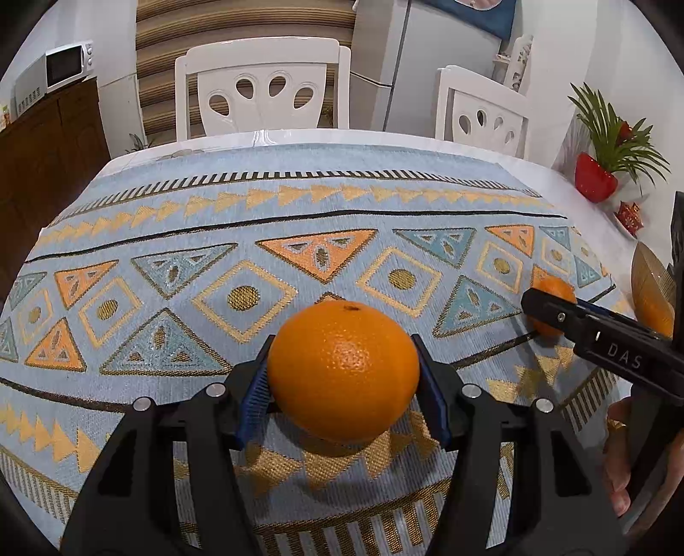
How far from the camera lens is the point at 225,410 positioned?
0.066m

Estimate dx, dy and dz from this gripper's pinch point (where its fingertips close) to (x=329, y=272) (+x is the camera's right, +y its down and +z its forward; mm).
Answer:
(-8, -36, 37)

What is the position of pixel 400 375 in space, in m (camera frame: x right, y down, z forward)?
(0.020, 0.034, 0.084)

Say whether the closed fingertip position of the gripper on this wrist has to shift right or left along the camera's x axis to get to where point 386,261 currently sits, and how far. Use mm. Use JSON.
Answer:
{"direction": "right", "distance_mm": 30}

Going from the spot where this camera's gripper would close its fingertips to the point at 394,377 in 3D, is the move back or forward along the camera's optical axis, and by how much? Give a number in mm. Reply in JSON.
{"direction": "back", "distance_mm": 48}

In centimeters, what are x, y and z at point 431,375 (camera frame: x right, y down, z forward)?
(3.2, 3.6, 8.6)

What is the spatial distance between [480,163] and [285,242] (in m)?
0.385

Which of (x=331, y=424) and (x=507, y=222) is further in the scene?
(x=507, y=222)

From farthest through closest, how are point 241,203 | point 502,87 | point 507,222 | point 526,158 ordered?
point 526,158 → point 502,87 → point 507,222 → point 241,203

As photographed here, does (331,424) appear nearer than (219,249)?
Yes

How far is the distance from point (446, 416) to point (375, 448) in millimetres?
56

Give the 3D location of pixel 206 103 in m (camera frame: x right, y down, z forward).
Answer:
(-0.274, -0.344, 0.398)

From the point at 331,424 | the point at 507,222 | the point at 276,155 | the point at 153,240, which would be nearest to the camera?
the point at 331,424

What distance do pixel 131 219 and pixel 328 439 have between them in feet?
0.766

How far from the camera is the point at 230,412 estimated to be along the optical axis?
0.215 ft

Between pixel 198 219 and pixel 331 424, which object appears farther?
pixel 198 219

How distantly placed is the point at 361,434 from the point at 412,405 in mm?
51

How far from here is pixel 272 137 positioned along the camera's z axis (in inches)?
13.51

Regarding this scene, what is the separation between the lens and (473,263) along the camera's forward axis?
192 mm

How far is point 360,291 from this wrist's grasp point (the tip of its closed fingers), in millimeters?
41

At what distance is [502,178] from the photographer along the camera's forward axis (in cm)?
35.1

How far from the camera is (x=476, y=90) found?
0.464 metres

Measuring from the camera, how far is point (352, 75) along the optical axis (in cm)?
107.3

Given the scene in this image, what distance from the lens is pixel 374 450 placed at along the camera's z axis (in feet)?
0.338

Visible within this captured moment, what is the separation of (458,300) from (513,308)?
0.171 feet

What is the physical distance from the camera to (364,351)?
0.082 metres

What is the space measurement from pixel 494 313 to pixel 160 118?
1.853 metres
